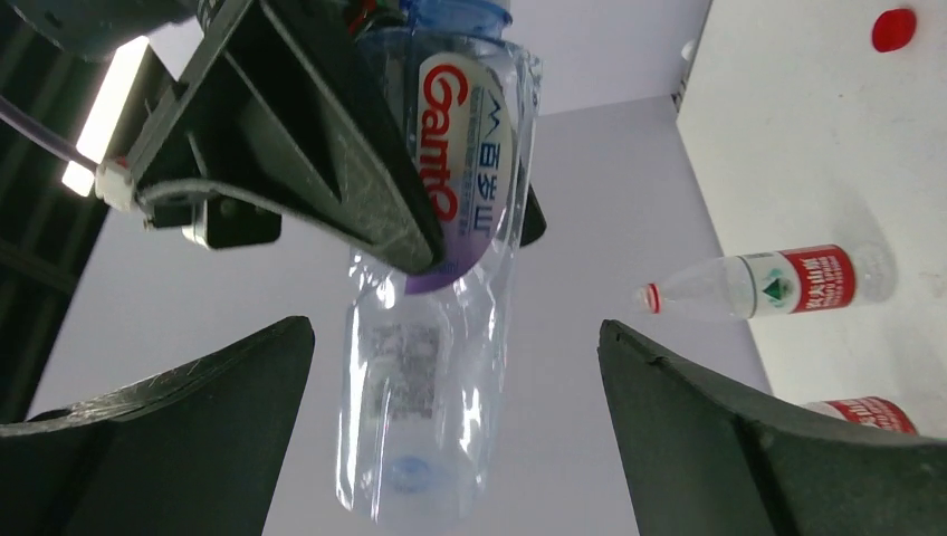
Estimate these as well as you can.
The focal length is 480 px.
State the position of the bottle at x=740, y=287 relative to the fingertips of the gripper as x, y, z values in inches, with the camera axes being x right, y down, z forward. [10.3, -0.2, 12.0]
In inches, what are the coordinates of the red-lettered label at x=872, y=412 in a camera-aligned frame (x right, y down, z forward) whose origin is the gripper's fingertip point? [13.3, 3.9, 9.7]
